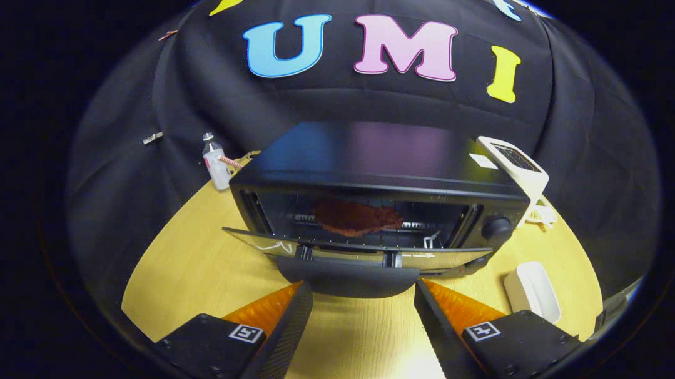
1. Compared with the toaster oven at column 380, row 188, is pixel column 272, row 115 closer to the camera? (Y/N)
N
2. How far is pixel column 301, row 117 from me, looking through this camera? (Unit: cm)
73.5 cm
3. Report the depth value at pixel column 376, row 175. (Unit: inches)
6.8 in
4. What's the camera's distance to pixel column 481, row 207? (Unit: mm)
151 mm
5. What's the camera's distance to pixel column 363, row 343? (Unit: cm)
17.9 cm
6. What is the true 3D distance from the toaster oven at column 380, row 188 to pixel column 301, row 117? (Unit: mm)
682 mm
